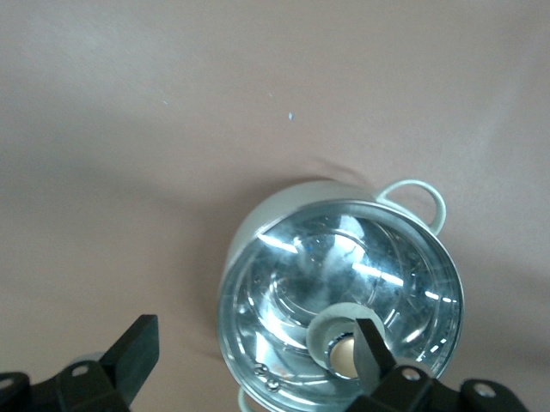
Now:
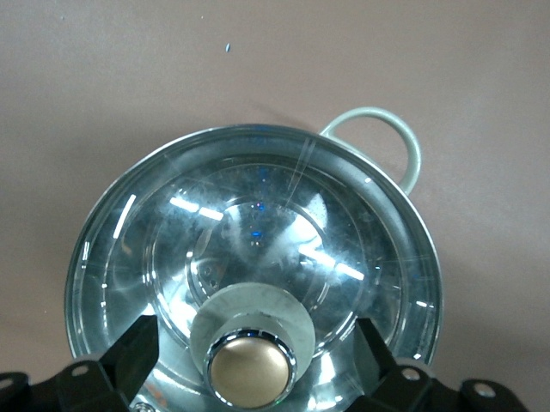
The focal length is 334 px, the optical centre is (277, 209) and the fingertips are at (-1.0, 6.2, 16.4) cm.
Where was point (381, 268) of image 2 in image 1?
[415, 276]
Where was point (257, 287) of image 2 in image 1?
[348, 305]
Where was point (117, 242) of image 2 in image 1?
[239, 284]
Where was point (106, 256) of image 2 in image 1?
[233, 292]
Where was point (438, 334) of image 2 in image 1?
[461, 326]
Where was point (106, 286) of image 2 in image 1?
[233, 311]
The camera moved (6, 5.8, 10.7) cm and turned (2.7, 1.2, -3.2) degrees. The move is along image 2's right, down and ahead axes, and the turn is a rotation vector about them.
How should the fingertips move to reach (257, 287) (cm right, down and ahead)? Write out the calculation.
In image 1: (348, 305)
Lens distortion: small
Without the rotation = (348, 305) rotated by (-2.7, -1.2, 3.2) degrees = (336, 326)
Disparity in x = 336 − 257 = 79 px
Pixels from centre = 336 − 277 = 59 px
Depth = (focal length × move right − pixels from centre × move ahead) ÷ disparity = (334 × 6 − 59 × 10.7) ÷ 79 = (2004 − 631.3) ÷ 79 = 1372.7 ÷ 79 = 17.4 cm
Right of the camera = (x − centre x) × depth ÷ focal length = (257 − 277) × 17.4 ÷ 334 = -1.0 cm
Down from the camera = (y − centre y) × depth ÷ focal length = (287 − 209) × 17.4 ÷ 334 = 4.1 cm
From the fingertips = (right, down, depth) − fingertips = (-1.0, 4.1, 17.4) − (-1.0, 6.2, 16.4) = (0.0, -2.1, 1.0) cm
Between the fingers? no
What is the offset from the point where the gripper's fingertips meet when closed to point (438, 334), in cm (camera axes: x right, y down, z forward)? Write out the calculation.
In image 1: (461, 326)
Lens distortion: small, but the point shifts too little to triangulate reliably
Depth ≈ 21.0 cm
Right of the camera = (x − centre x) × depth ÷ focal length = (438 − 277) × 21.0 ÷ 334 = 10.1 cm
Down from the camera = (y − centre y) × depth ÷ focal length = (334 − 209) × 21.0 ÷ 334 = 7.9 cm
From the fingertips = (right, down, depth) − fingertips = (10.1, 7.9, 21.0) − (-1.0, 6.2, 16.4) = (11.1, 1.7, 4.6) cm
Between the fingers? no
